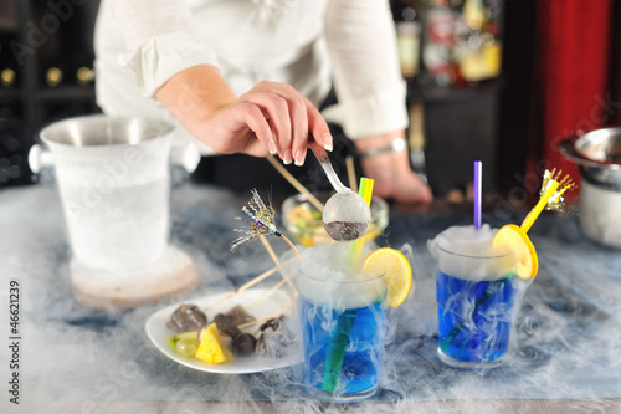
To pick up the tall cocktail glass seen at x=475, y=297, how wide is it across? 0.082 m.
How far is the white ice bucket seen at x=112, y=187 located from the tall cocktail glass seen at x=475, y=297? 0.423 m.
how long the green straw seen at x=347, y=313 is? 0.199 m.
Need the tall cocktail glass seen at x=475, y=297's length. 0.137 m.
